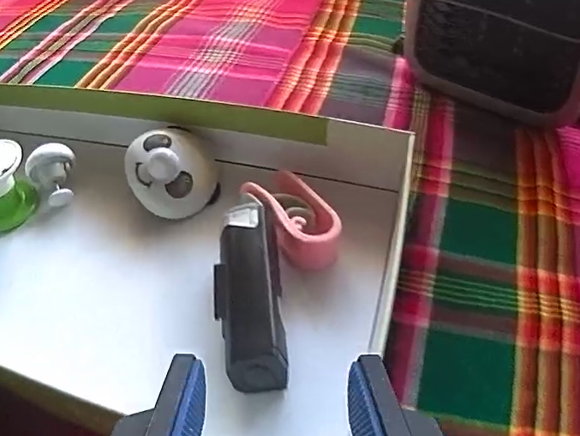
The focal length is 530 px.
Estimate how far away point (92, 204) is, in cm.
24.1
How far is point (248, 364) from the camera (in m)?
0.161
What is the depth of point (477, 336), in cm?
19.1
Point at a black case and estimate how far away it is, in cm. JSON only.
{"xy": [250, 302], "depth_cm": 17.1}
